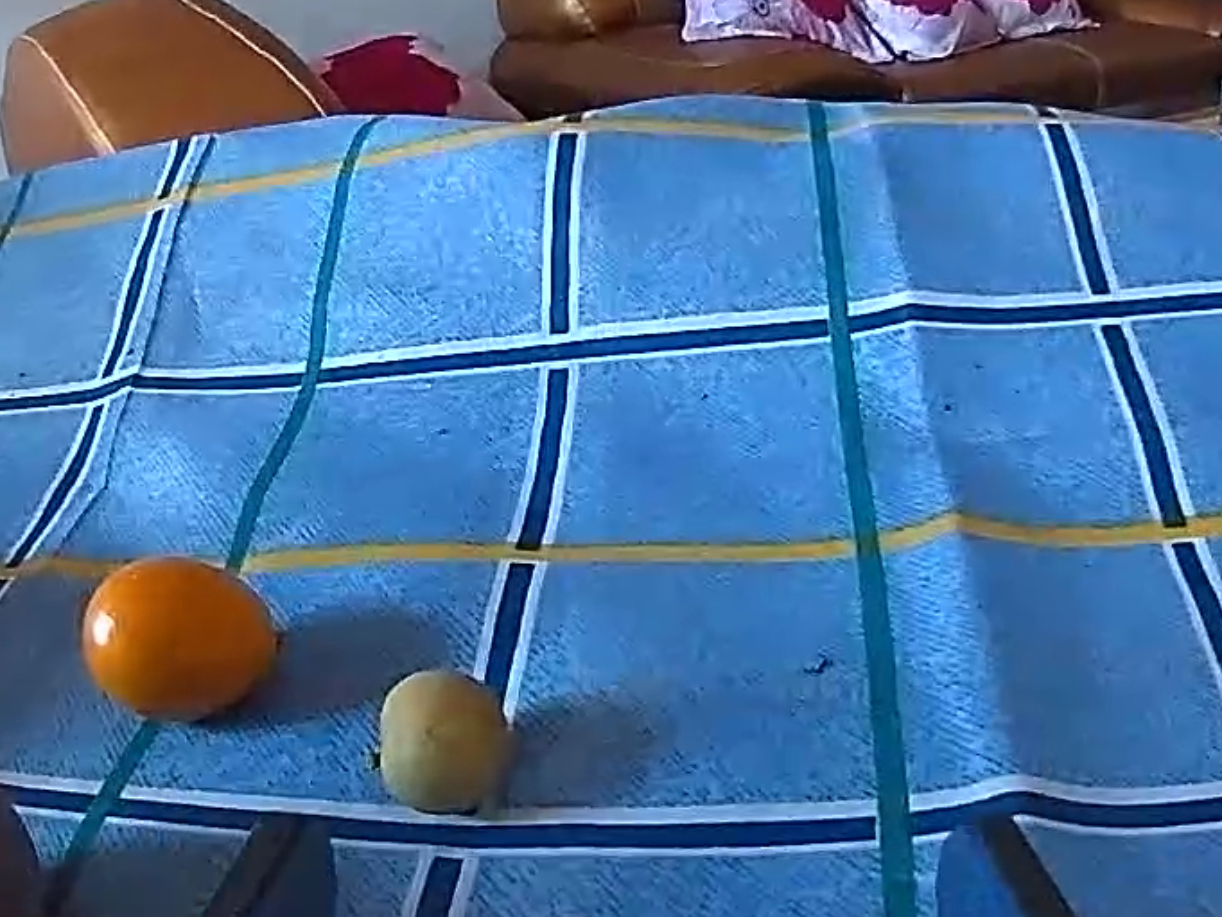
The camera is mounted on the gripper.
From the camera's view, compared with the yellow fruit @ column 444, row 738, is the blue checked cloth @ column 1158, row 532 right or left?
Right
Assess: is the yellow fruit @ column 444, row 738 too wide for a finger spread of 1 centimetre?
Yes
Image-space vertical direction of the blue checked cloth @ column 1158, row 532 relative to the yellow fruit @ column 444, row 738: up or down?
Up
